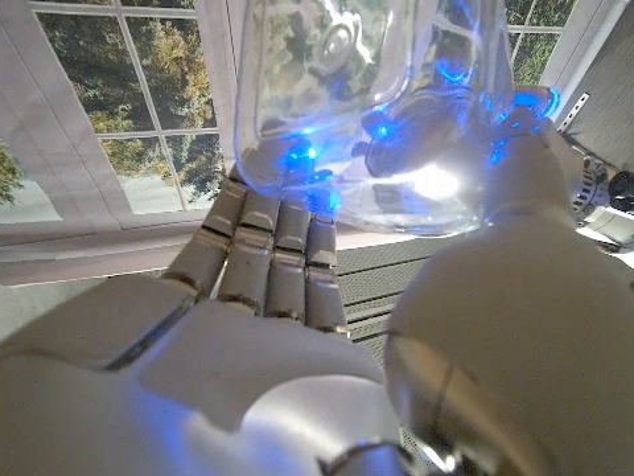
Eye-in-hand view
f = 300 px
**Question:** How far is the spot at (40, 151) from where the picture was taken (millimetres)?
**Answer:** approx. 626 millimetres

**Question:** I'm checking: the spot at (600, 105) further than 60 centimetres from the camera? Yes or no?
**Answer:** yes

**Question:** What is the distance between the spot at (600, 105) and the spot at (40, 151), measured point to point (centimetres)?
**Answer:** approx. 214.7 centimetres

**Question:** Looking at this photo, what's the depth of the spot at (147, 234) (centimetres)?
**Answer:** approx. 80.9 centimetres

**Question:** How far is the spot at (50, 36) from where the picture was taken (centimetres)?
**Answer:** approx. 51.6 centimetres

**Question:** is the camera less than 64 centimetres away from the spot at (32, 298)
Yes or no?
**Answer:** no

